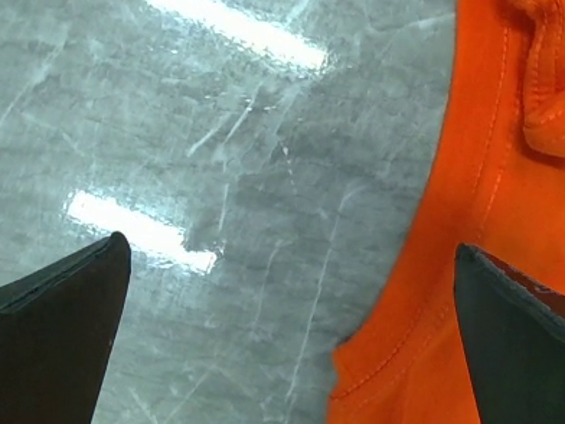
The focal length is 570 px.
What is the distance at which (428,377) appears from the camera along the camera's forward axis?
0.242 m

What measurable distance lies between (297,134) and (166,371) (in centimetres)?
11.6

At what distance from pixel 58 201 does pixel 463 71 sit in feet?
0.570

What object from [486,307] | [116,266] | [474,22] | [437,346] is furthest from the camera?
[437,346]

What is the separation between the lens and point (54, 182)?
0.769ft

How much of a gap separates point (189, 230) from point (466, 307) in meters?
0.131

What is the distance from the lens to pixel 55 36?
8.83 inches

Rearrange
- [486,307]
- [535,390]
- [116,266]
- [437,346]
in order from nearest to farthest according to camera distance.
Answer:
1. [535,390]
2. [486,307]
3. [116,266]
4. [437,346]

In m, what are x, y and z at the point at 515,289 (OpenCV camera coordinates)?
(0.045, 0.015, 0.107)

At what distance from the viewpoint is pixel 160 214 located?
0.236 m

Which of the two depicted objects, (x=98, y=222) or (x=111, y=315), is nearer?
(x=111, y=315)

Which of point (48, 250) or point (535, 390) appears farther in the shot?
point (48, 250)

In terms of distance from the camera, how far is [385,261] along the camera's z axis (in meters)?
0.239

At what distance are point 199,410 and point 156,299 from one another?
0.053 metres

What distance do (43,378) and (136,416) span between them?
0.515 ft

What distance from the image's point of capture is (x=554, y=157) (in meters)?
0.224

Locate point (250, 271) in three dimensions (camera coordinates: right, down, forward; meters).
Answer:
(-0.013, 0.025, 0.240)

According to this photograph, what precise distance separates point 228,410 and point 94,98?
0.471 feet

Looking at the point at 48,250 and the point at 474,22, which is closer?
the point at 474,22

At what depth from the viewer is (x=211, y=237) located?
0.238 m

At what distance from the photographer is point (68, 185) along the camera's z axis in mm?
235

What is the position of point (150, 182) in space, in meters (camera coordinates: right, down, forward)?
(-0.054, -0.012, 0.234)

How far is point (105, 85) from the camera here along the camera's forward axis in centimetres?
22.7
